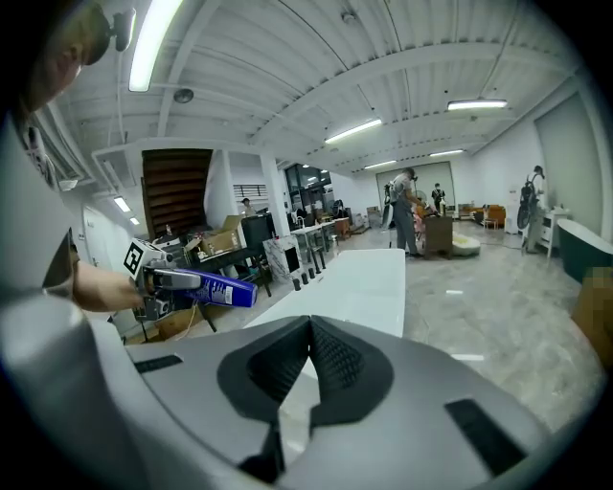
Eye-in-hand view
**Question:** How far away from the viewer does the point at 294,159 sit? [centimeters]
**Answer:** The camera is 351.4 centimeters from the point at 294,159.

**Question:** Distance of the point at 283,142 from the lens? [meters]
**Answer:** 2.882 meters from the camera.

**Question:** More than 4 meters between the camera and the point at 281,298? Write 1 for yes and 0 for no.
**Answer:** 0

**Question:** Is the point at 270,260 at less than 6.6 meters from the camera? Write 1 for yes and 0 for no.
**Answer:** 1

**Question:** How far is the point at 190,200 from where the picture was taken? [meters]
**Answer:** 2.780 meters.

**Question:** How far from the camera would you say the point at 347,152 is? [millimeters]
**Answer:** About 4157 millimeters from the camera.

